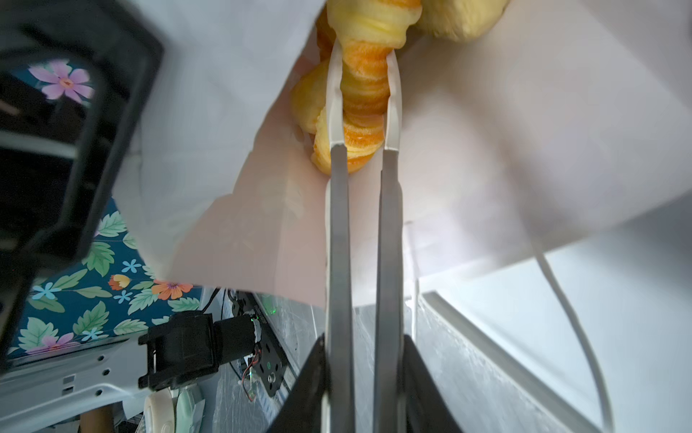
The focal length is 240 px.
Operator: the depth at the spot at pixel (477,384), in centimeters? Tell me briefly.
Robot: Around 18.9 cm.
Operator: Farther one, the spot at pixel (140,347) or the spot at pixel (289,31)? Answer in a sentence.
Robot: I'd go with the spot at pixel (140,347).
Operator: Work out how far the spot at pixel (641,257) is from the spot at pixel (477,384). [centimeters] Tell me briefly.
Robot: Somewhere around 13.4 cm.
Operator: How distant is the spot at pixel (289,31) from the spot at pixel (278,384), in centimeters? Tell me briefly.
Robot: Roughly 44.2 cm in a straight line.
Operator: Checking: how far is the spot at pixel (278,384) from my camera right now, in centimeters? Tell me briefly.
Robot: Looks like 37.4 cm.
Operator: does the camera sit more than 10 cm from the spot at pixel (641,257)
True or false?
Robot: True
